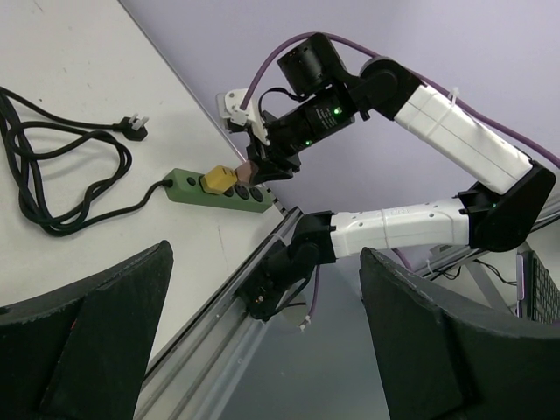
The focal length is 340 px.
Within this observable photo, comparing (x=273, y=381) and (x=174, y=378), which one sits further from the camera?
(x=273, y=381)

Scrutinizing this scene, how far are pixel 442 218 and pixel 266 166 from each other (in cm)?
25.4

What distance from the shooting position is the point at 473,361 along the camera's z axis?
0.062m

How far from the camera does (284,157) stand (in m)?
0.484

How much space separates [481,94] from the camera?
66.5 centimetres

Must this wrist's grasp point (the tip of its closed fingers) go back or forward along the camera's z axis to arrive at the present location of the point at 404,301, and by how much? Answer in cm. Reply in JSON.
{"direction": "back", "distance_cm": 5.3}

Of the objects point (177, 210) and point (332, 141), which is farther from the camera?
point (332, 141)

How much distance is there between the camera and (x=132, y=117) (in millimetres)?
528

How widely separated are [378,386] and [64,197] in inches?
25.75

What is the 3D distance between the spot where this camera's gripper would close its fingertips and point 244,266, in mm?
442

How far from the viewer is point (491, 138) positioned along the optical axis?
40.8 centimetres

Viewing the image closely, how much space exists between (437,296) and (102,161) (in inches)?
18.99

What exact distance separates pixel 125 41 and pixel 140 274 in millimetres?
726

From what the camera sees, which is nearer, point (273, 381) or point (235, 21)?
point (273, 381)

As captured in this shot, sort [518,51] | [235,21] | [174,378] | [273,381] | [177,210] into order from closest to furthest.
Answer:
1. [174,378]
2. [273,381]
3. [177,210]
4. [518,51]
5. [235,21]

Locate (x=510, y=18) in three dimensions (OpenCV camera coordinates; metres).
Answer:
(0.419, -0.350, 0.613)

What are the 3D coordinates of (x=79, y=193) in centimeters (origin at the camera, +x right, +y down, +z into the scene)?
(-24.2, -2.2, 41.1)

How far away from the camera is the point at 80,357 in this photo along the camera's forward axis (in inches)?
3.22

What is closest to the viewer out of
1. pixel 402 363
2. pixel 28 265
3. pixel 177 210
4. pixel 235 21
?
pixel 402 363

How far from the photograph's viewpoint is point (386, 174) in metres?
0.776

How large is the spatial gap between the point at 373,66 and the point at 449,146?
0.136 metres

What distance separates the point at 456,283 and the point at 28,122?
2.850ft

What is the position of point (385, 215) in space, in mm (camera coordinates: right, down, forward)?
(155, 5, 499)

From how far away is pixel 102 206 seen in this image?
42.8 centimetres

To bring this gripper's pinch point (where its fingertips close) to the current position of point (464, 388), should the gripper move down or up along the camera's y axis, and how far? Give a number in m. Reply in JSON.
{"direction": "down", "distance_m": 0.016}

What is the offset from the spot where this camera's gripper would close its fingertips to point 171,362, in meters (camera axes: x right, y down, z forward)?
(-0.114, 0.151, 0.233)

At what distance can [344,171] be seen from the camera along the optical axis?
31.66 inches
